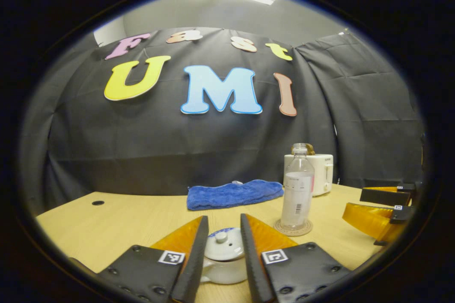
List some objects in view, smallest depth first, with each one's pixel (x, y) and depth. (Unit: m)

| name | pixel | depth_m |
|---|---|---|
| clear bottle | [298, 179] | 0.229 |
| round woven coaster | [307, 227] | 0.232 |
| white toaster | [322, 164] | 0.391 |
| blue towel | [230, 195] | 0.498 |
| colourful letter cutout | [239, 81] | 0.603 |
| colourful letter cutout | [286, 107] | 0.676 |

